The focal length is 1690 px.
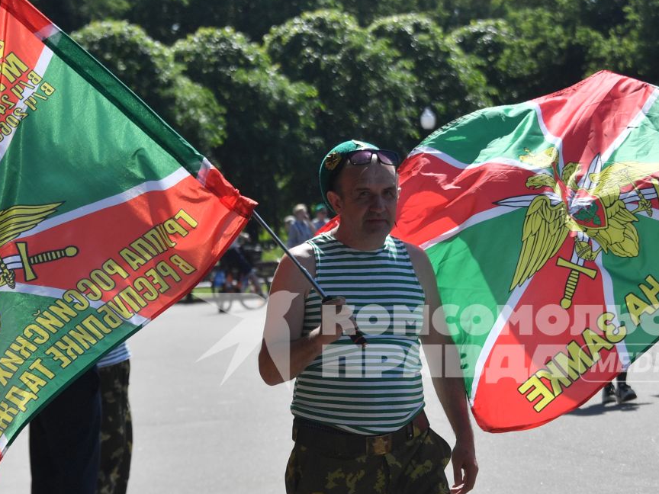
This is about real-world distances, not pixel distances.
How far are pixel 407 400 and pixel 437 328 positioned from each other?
1.25 ft

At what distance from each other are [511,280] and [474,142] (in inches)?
23.5

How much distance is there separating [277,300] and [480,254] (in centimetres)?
104

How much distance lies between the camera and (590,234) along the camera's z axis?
18.4 ft

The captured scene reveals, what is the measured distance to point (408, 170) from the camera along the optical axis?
19.4ft

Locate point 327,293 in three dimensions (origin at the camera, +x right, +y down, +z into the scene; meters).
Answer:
(-0.01, 0.14, 4.90)

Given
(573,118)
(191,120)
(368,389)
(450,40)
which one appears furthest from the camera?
(450,40)

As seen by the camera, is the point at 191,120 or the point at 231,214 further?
the point at 191,120

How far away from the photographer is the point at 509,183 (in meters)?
5.77

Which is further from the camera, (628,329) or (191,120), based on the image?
(191,120)

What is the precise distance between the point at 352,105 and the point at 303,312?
5214 cm

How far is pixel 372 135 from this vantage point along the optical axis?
5715 cm

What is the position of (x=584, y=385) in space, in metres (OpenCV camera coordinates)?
(0.82, 0.44, 5.39)

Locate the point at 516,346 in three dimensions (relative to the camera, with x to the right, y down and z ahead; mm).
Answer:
(610, 324, 5485)

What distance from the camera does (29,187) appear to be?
5.52 m

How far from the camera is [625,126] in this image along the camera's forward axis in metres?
5.89

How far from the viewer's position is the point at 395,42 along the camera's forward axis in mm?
61542

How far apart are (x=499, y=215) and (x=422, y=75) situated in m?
55.7

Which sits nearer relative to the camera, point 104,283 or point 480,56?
point 104,283

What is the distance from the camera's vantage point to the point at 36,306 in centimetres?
536

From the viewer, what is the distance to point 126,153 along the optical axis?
5542 millimetres

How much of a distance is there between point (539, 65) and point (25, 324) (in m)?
63.7

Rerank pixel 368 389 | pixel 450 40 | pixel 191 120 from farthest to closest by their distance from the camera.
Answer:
pixel 450 40
pixel 191 120
pixel 368 389
